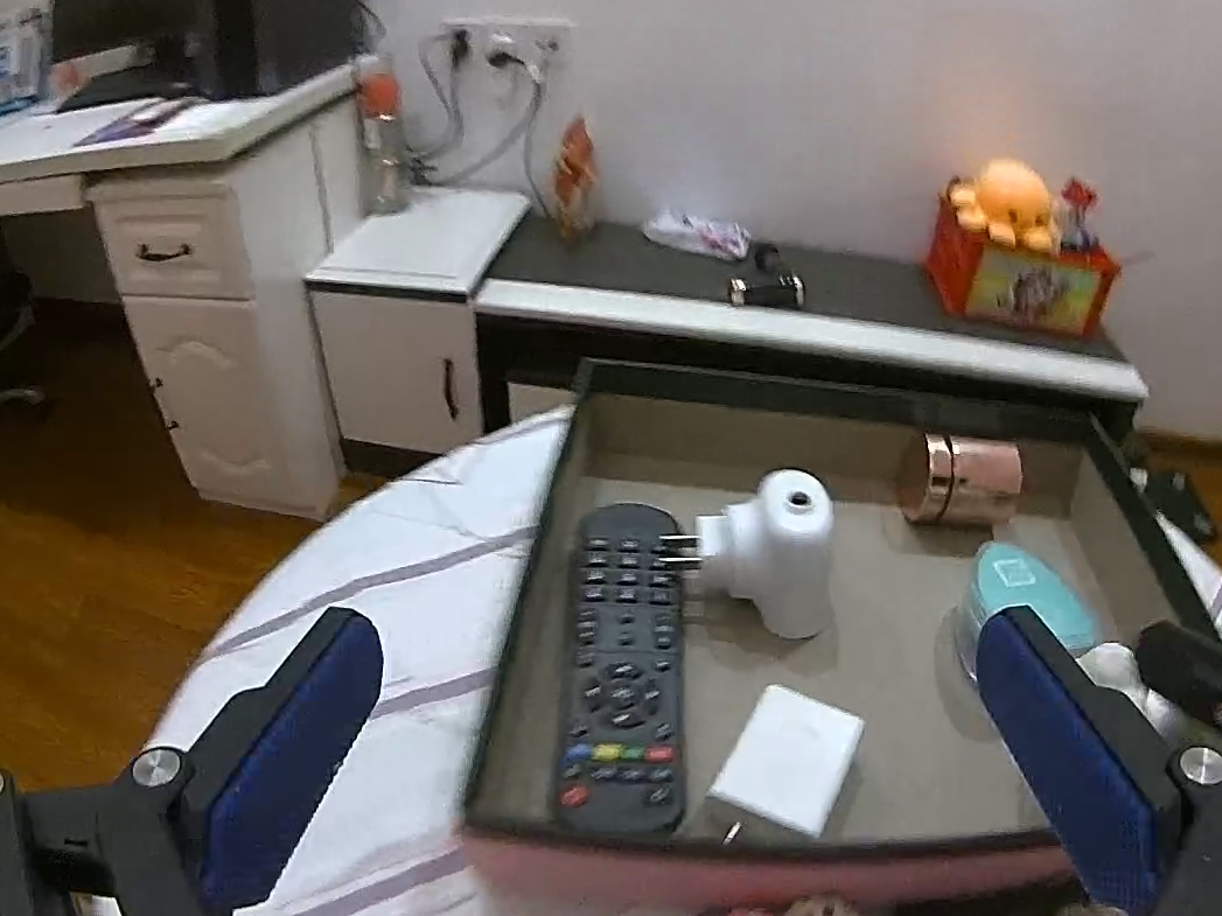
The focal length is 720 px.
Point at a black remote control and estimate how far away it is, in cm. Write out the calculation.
Pixel: (621, 704)
Endpoints: (565, 669), (682, 669)
Span in the image = 682 − 565 = 117 px
Actual span ≈ 4.3 cm
Distance from the camera = focal length × actual span / span in the image = 720 × 4.3 / 117 = 26.5 cm
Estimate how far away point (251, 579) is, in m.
1.09
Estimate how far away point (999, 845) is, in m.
0.16
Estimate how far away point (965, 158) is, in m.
1.27
